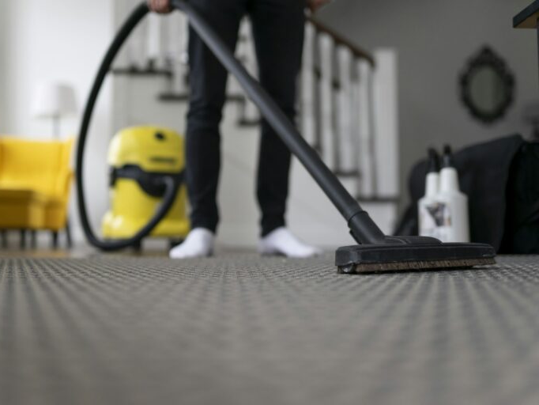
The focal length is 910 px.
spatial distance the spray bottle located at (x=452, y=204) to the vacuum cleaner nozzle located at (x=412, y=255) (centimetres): 75
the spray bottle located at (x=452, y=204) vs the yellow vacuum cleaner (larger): yellow vacuum cleaner
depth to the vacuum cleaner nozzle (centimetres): 186
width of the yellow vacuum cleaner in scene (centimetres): 32
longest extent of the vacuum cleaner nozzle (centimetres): 32
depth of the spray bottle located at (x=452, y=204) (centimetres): 256
